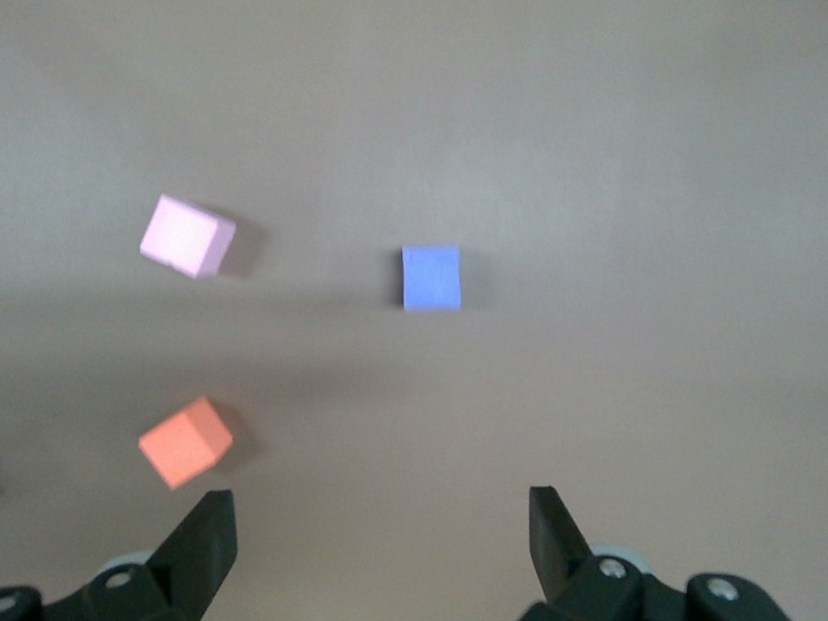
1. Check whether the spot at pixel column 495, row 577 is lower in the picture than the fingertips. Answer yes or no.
Yes.
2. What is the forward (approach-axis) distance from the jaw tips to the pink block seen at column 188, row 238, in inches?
About 14 inches.
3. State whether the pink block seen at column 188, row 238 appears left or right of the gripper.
Left, no doubt.
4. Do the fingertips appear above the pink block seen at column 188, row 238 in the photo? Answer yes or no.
No.
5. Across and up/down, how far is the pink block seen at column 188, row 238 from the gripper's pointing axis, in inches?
To center the pink block seen at column 188, row 238 on the tool axis, the gripper moves 8 inches to the left and 4 inches up.
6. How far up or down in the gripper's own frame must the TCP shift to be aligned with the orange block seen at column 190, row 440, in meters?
The TCP, moving up or down in gripper coordinates to center on the orange block seen at column 190, row 440, needs to go 0.12 meters down.
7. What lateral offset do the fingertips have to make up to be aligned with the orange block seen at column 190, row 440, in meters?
For the orange block seen at column 190, row 440: 0.23 meters to the left.
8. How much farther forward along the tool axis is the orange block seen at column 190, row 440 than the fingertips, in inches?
Estimated 14 inches.
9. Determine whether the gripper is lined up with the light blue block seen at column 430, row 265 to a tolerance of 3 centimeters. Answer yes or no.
No.
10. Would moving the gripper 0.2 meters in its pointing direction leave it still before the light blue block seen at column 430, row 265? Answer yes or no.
Yes.
